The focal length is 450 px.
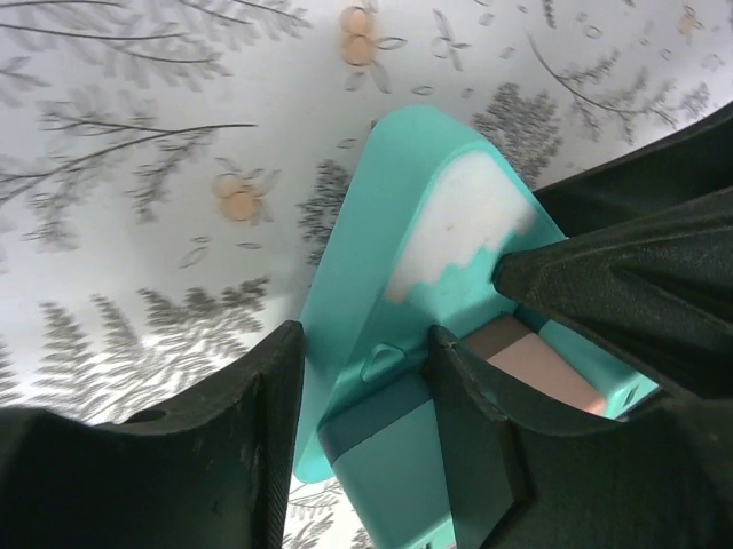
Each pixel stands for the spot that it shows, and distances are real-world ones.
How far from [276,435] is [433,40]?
0.434 ft

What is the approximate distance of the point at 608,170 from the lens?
17.4 cm

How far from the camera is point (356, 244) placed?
5.03 inches

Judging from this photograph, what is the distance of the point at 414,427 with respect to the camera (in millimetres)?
139

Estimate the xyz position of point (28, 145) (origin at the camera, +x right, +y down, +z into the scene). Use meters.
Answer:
(-0.085, -0.033, 0.112)

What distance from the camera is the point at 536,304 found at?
0.141m

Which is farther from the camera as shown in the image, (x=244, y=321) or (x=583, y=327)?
(x=244, y=321)

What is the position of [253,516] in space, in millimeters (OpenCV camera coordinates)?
(-21, 47, 87)

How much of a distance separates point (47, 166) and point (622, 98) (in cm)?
22.4

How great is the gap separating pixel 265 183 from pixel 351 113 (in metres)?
0.036

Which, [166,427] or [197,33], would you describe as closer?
[166,427]

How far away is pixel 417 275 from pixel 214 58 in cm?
8.3

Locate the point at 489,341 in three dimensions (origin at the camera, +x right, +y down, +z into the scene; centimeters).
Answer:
(4.6, 2.4, 16.1)

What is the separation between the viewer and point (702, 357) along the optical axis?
123 mm

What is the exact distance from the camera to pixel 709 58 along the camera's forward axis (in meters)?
0.217

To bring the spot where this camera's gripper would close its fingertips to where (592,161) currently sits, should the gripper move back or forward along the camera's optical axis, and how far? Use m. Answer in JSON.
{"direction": "forward", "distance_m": 0.060}

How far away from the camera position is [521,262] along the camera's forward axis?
0.453 feet

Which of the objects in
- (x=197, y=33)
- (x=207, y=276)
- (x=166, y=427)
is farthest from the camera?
(x=207, y=276)

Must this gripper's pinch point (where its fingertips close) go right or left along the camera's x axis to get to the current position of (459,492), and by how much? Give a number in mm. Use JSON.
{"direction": "right", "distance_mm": 20}

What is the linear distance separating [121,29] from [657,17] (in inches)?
8.25

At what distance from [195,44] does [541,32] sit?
0.412 ft

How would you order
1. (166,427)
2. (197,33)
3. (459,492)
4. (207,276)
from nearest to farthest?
(166,427), (459,492), (197,33), (207,276)

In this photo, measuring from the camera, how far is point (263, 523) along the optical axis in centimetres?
9.5

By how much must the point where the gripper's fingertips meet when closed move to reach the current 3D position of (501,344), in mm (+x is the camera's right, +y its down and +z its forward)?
(48, 6, 10)

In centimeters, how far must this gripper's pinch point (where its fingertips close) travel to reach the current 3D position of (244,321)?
4.5

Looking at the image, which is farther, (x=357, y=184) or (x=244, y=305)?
(x=244, y=305)

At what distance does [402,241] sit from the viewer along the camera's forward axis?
117 millimetres
